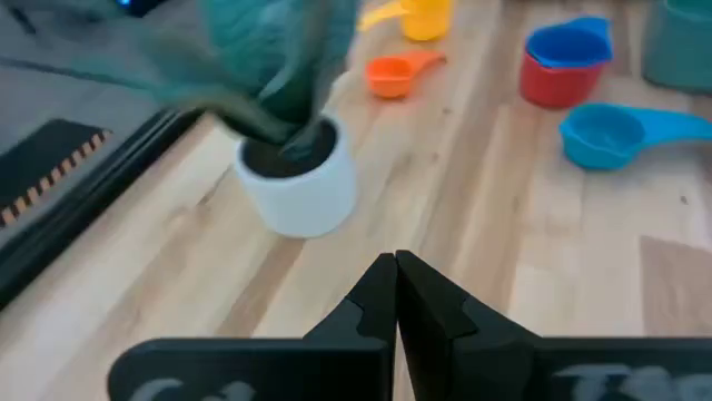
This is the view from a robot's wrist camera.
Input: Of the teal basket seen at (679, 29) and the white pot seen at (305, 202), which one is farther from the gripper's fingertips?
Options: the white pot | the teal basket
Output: the teal basket
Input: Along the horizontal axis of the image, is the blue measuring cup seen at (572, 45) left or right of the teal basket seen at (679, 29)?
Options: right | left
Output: left
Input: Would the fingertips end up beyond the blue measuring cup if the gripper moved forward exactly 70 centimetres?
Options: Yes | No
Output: Yes
